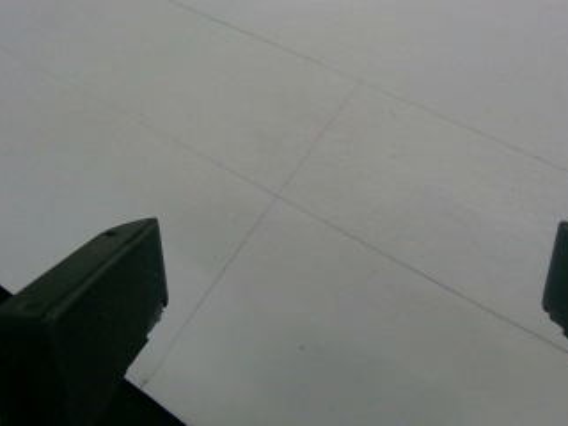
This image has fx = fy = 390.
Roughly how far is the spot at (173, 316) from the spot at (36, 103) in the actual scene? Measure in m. ~0.164 m
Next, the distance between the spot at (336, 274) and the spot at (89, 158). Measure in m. ~0.153 m
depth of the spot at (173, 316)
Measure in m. ~0.185 m
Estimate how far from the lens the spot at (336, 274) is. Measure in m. ~0.186 m
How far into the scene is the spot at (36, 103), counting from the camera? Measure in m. ~0.248 m
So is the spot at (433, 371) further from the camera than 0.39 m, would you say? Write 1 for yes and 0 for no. 0
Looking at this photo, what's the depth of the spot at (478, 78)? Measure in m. ~0.227 m
